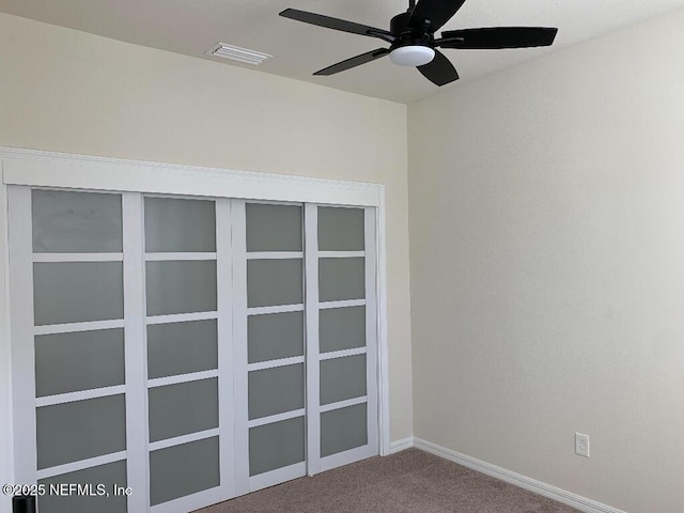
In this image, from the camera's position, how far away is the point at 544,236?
3.46 metres

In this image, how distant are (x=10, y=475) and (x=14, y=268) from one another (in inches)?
41.3

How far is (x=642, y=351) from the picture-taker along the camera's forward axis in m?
2.99

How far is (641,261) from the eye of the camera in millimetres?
2986

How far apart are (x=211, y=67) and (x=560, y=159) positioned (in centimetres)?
226

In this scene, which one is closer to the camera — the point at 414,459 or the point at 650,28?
the point at 650,28

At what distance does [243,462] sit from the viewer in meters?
3.62

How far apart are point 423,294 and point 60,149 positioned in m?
2.72

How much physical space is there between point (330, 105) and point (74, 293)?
218cm

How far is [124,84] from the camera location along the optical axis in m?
3.12

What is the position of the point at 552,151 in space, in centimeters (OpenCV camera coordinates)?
(131, -66, 341)

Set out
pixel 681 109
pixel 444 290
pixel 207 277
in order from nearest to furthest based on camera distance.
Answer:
pixel 681 109, pixel 207 277, pixel 444 290

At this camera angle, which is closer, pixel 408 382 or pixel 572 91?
pixel 572 91

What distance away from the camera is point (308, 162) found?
153 inches

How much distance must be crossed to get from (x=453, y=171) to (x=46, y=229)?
8.89 ft

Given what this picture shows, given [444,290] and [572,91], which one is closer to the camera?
[572,91]

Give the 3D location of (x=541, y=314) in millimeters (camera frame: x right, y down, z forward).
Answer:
(1279, 374, 3494)

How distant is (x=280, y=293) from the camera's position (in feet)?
12.6

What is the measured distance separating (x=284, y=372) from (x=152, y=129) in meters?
1.84

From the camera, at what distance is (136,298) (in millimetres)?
3180

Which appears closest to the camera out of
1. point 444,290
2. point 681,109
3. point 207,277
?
point 681,109

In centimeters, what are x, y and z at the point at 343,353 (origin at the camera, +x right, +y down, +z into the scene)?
(1, 74, 415)

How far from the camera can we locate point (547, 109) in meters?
3.42
